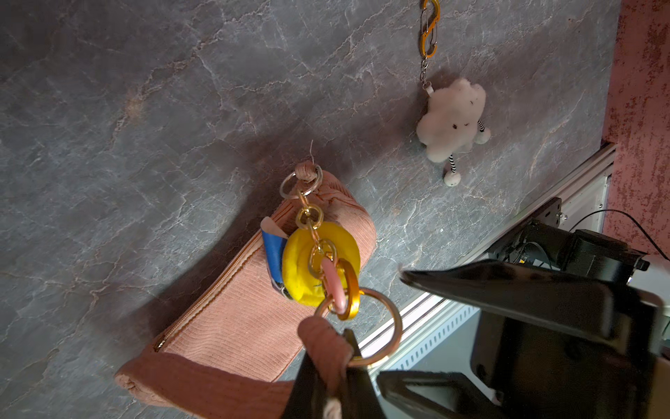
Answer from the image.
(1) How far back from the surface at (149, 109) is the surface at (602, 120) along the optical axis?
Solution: approx. 288 mm
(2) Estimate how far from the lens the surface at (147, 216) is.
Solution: approx. 203 mm
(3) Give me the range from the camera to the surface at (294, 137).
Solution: approx. 237 mm
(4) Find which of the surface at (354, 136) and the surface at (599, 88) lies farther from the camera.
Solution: the surface at (599, 88)
